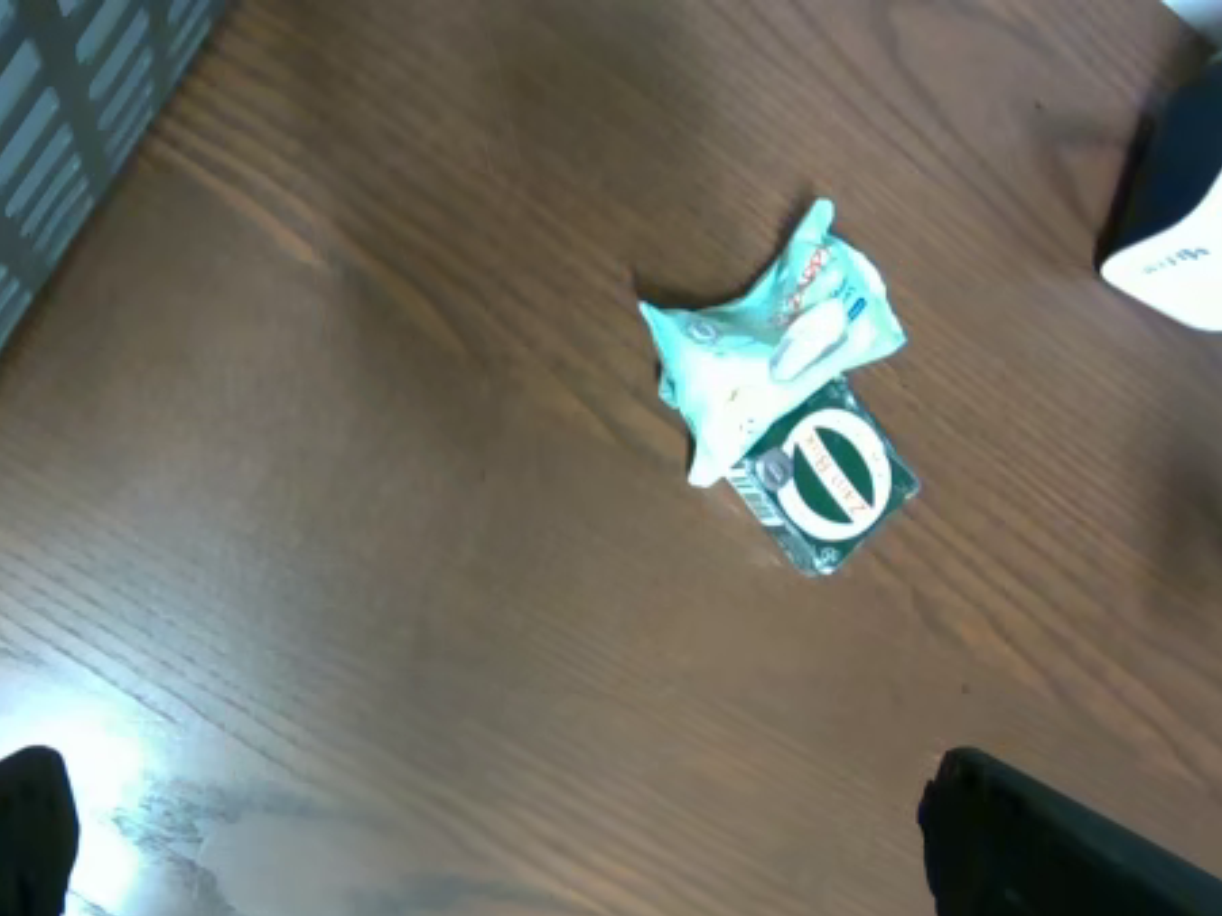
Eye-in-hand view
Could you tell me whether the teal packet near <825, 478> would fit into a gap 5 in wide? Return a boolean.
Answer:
true
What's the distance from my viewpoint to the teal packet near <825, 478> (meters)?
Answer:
~0.375 m
